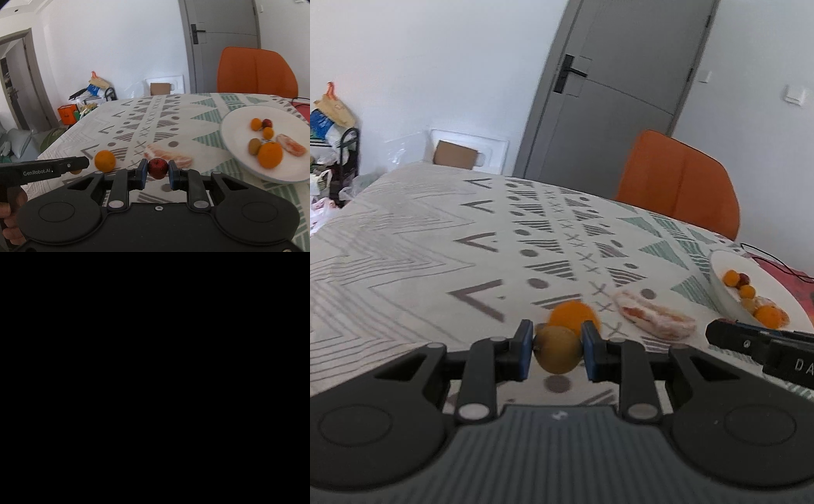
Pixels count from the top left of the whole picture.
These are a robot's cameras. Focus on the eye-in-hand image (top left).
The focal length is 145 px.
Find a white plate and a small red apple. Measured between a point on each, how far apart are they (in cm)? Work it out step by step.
White plate: pixel (240, 120), depth ≈ 25.0 cm
Small red apple: pixel (158, 168), depth ≈ 12.1 cm
Offset in the image plane ≈ 16.6 cm
Depth offset = 25.0 − 12.1 = 12.9 cm
Straight-line distance = √(offset in the image plane² + depth offset²) = √(16.6² + 12.9²) = 21.0 cm
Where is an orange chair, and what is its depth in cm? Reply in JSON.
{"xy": [255, 72], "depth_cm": 57.5}
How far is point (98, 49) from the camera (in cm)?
157.2
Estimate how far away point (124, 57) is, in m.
1.58
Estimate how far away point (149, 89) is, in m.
1.69
